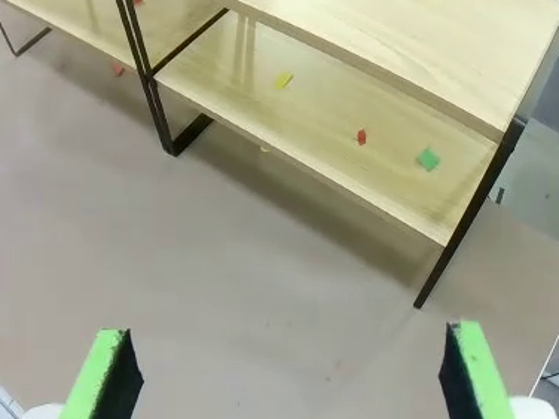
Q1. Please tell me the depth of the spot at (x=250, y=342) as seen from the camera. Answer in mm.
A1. 626 mm.

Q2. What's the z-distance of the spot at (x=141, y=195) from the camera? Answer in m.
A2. 0.731 m.

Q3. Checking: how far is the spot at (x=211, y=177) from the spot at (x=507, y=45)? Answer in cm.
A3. 45.5 cm.

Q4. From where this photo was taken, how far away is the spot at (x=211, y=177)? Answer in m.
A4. 0.742 m.

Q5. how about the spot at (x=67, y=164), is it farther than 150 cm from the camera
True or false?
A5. False.

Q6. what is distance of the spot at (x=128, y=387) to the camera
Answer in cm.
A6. 13.0 cm.

